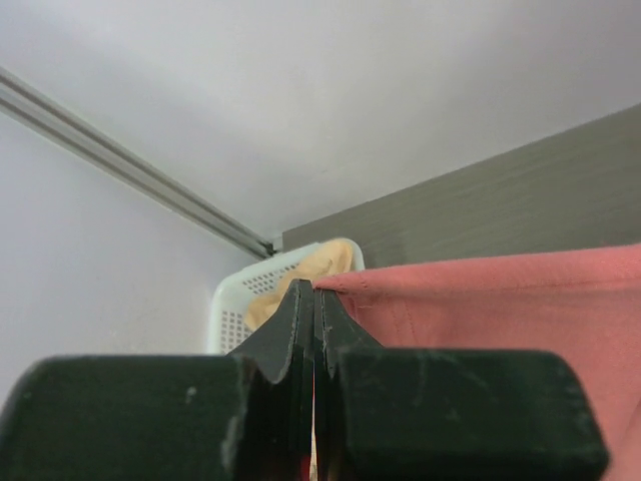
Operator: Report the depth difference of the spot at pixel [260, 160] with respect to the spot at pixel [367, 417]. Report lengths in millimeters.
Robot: 533
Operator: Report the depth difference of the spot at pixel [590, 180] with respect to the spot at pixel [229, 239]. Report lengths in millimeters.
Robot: -191
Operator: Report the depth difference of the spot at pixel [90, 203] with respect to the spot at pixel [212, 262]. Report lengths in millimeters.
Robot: -171
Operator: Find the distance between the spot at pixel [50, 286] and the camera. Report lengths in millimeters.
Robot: 412
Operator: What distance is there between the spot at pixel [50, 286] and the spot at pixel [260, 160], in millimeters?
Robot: 300
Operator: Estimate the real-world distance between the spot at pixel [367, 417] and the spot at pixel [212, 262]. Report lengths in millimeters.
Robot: 646
